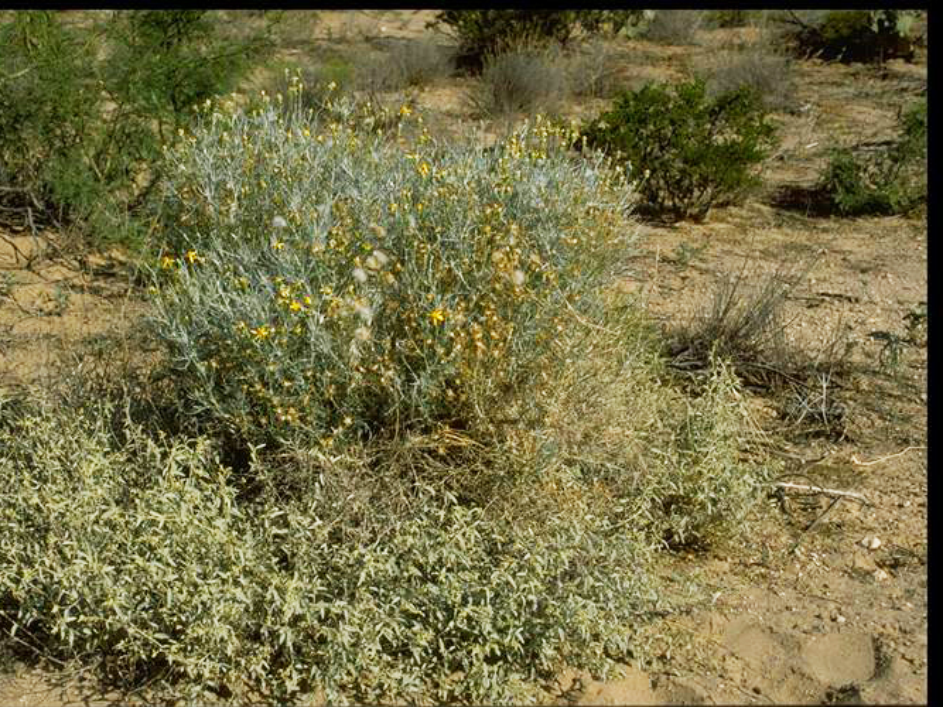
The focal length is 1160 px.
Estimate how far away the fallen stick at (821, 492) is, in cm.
371.3
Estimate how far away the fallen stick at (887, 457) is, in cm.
392.9
